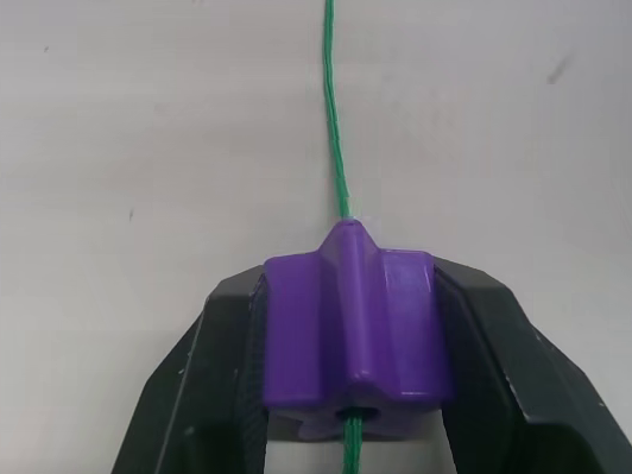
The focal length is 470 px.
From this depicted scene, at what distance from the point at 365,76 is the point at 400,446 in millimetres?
105

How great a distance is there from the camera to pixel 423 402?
7.4cm

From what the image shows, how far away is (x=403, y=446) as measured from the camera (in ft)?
0.291

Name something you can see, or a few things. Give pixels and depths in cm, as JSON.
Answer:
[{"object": "purple block", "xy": [354, 328], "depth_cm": 7.2}]

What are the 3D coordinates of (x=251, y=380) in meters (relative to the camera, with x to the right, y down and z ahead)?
(-0.010, 0.021, 0.069)

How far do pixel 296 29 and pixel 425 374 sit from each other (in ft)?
0.411

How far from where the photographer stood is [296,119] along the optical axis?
135mm

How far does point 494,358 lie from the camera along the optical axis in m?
0.064

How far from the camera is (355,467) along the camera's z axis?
85 mm

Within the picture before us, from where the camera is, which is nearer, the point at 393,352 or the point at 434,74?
the point at 393,352

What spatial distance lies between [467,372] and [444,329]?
0.035 feet

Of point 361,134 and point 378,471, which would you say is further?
point 361,134

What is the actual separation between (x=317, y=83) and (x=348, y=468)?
106mm

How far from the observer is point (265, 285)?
0.088 m

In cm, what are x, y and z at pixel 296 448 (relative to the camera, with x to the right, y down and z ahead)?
(-0.4, 4.1, 9.0)

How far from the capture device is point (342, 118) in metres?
0.135

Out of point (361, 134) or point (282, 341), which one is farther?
point (361, 134)

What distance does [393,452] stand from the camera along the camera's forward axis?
0.290 ft
